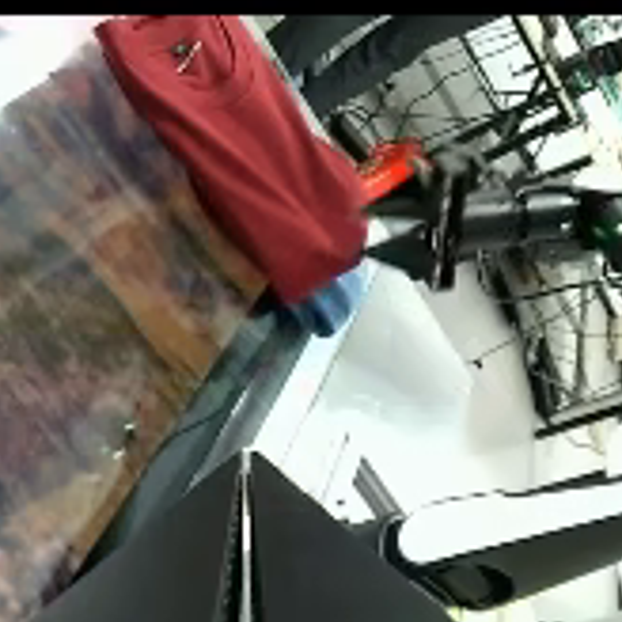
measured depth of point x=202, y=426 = 78.1 centimetres
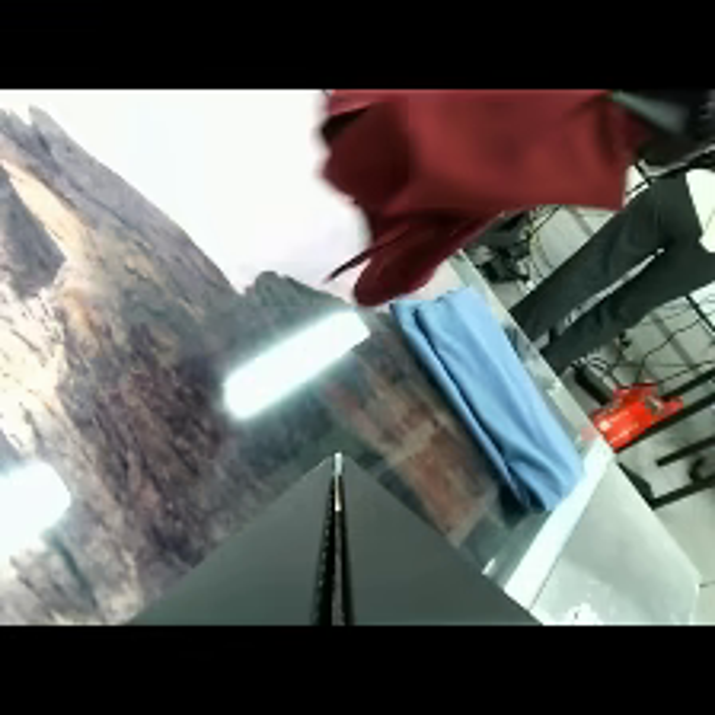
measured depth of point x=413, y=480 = 88.7 centimetres
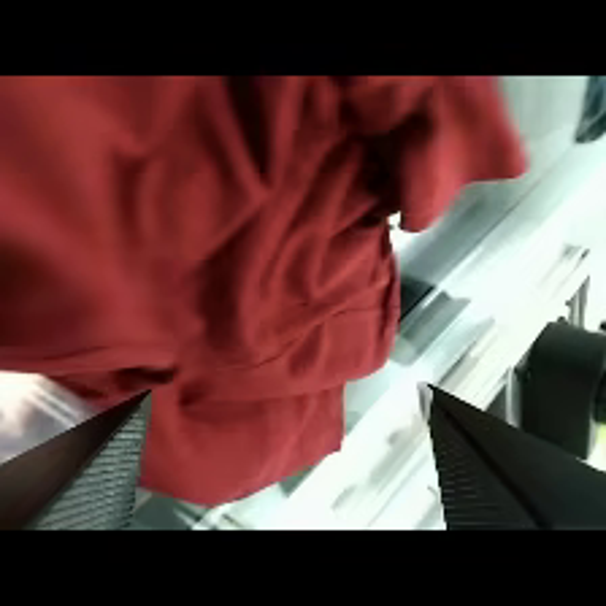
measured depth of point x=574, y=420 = 65.2 centimetres
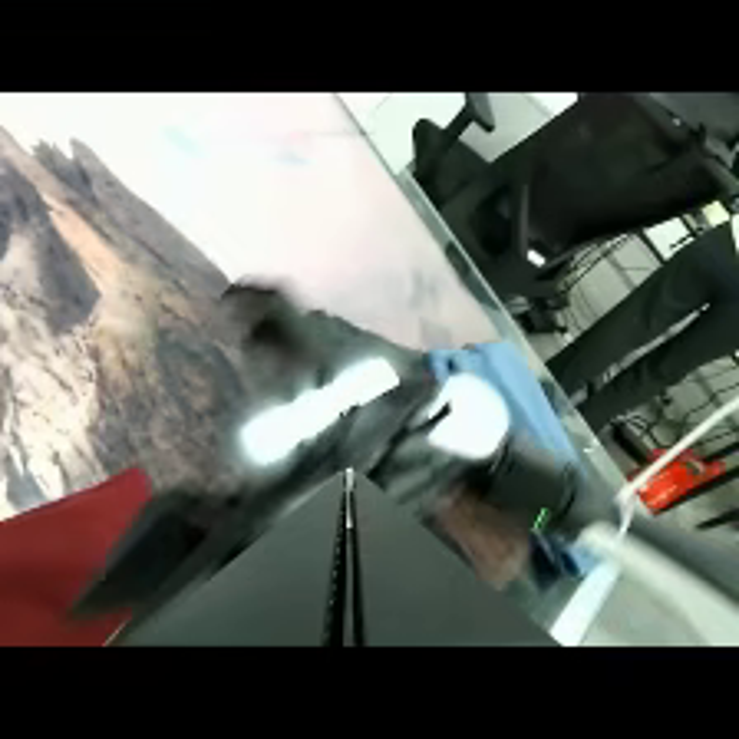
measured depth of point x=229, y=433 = 75.9 centimetres
